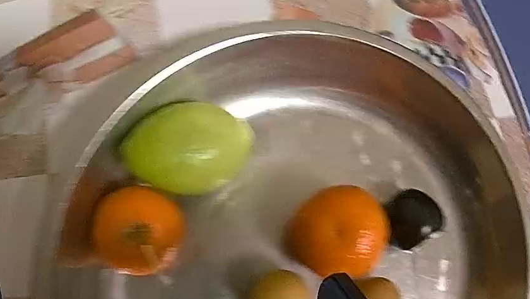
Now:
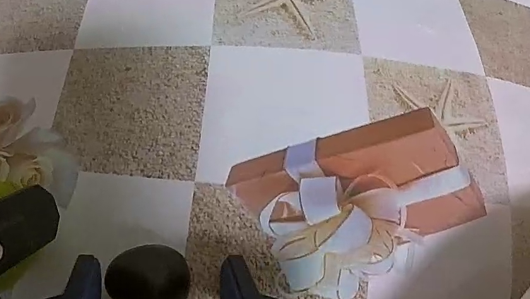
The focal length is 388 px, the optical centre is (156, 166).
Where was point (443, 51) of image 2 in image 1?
out of view
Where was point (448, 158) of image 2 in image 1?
[106, 34]
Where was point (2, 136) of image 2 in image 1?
out of view
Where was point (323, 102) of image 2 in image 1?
[23, 27]
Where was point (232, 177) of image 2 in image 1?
out of view
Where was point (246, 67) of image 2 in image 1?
out of view
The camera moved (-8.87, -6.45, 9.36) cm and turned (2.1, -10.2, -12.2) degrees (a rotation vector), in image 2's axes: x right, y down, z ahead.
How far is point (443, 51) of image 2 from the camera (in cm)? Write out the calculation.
Same point in image 1: out of view, so can't triangulate
Depth by eye ~ 13.4 cm
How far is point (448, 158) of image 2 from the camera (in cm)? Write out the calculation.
Same point in image 1: (106, 34)
Lens distortion: too large to triangulate
Depth by eye ~ 11.9 cm
